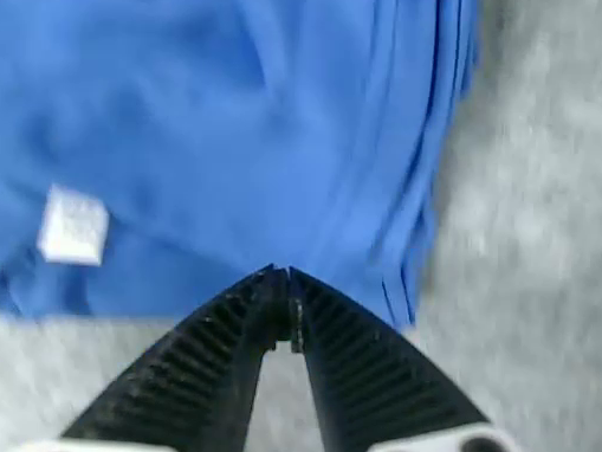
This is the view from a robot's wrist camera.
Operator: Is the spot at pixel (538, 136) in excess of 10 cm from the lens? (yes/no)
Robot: Yes.
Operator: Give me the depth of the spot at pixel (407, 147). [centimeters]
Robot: Around 13.3 cm.
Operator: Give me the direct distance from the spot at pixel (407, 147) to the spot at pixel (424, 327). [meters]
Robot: Around 0.086 m.
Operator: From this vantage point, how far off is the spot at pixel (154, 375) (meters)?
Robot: Around 0.093 m.
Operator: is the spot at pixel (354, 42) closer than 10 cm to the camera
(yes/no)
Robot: No.
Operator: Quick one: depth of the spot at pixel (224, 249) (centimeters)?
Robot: Around 15.0 cm.
